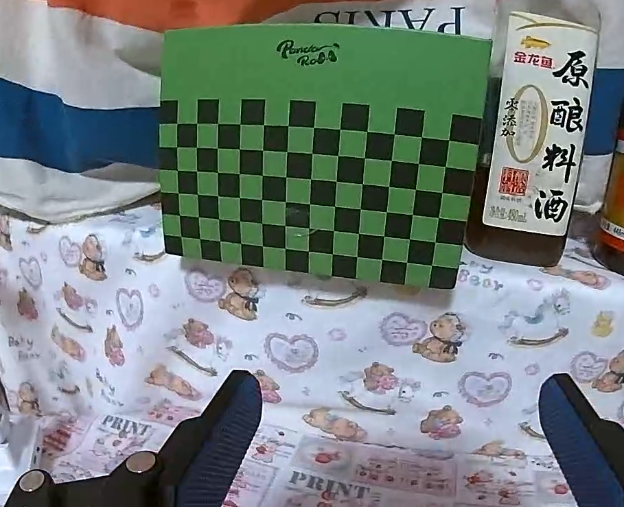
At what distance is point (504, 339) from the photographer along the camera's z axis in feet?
0.78

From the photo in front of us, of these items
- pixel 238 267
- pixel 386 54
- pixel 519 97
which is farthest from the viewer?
pixel 238 267

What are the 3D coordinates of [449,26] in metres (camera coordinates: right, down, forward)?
(0.100, -0.182, 0.286)

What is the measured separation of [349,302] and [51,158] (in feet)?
0.88

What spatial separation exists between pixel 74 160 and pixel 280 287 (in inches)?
8.16

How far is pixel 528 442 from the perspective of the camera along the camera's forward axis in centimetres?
26.0

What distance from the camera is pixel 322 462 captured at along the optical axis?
0.27 meters

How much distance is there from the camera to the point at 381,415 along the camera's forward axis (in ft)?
0.91

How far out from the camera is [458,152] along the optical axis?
187mm

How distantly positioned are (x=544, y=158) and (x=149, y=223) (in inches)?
10.64

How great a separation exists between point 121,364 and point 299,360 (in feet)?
0.49

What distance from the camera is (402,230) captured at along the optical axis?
20.8 cm

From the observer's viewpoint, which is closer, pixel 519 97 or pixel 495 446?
pixel 519 97

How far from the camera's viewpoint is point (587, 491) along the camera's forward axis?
65 millimetres

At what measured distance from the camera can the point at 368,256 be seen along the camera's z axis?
0.714 ft

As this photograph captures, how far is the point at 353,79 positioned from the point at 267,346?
17.5 cm

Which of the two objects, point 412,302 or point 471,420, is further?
point 471,420

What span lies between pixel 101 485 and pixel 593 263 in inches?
12.11

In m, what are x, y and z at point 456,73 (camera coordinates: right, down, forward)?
(0.063, -0.084, 0.173)

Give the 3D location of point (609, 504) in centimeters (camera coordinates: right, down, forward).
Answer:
(5.4, 4.9, 5.5)

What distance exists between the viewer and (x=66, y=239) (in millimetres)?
296

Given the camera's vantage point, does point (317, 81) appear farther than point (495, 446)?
No

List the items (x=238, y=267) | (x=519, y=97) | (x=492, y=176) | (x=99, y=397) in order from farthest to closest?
(x=99, y=397) → (x=238, y=267) → (x=492, y=176) → (x=519, y=97)
